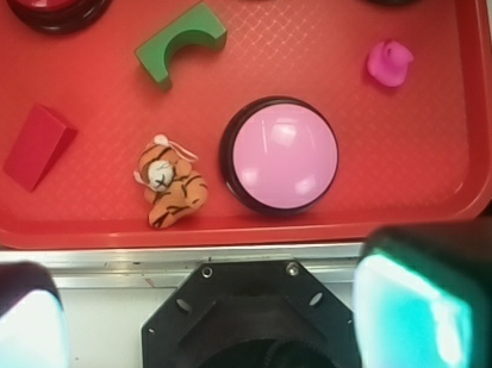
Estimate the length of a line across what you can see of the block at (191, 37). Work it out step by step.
Actual size ~ 6.2 cm
Endpoints: (146, 70), (218, 19)
Size in pixels = sqrt((218 - 146)**2 + (70 - 19)**2) = 88 px
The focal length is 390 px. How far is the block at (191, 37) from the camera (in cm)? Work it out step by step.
Depth = focal length * actual size / size in pixels = 390 * 6.2 / 88 = 27.5 cm
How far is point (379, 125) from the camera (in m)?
0.30
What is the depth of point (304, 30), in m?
0.30
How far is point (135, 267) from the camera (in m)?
0.28
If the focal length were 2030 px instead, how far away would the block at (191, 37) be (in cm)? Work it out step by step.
Depth = focal length * actual size / size in pixels = 2030 * 6.2 / 88 = 143.0 cm
